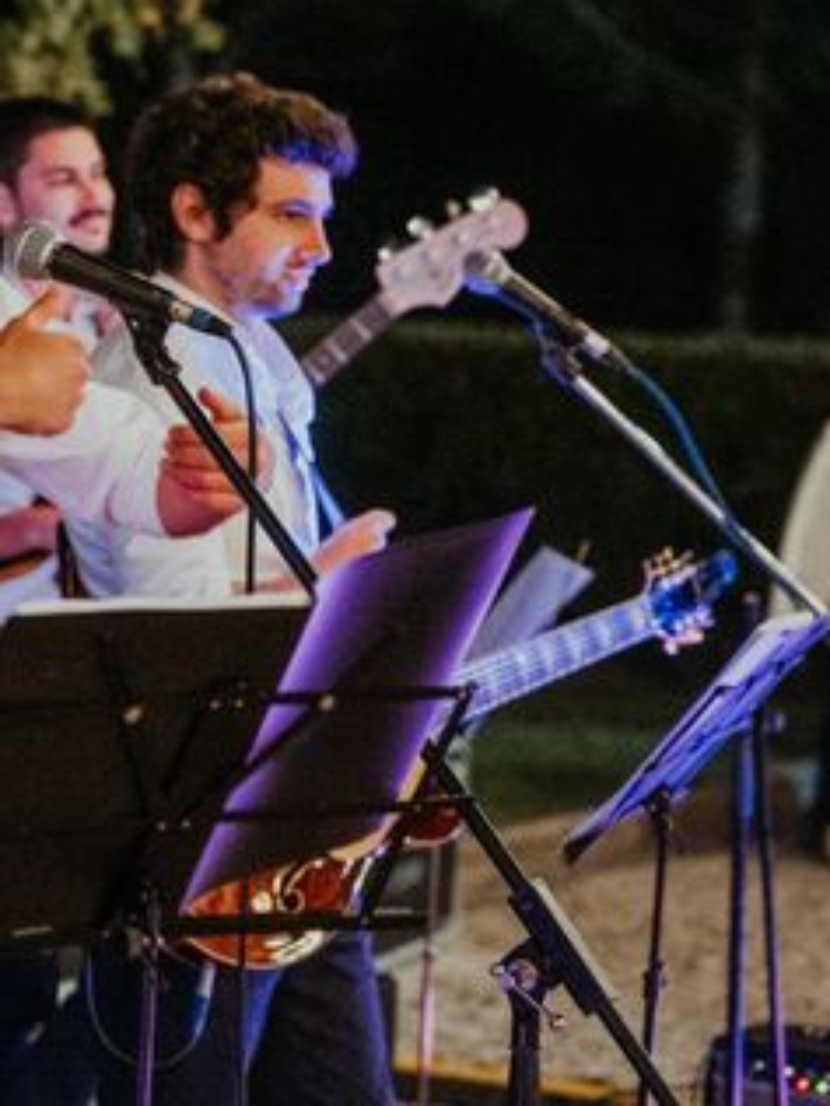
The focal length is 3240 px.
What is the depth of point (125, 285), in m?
4.641
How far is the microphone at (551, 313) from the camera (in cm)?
616.4
